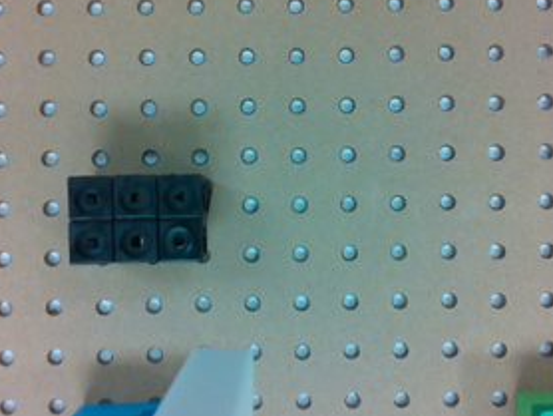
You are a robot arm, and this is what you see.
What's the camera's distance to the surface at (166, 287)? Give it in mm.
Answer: 316 mm
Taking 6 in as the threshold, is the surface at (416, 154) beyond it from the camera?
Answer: yep
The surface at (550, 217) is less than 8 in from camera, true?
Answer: nope
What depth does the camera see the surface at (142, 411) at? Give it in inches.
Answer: 12.0 in
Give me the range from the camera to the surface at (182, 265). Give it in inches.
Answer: 12.4 in
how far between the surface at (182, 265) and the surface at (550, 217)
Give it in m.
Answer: 0.191 m
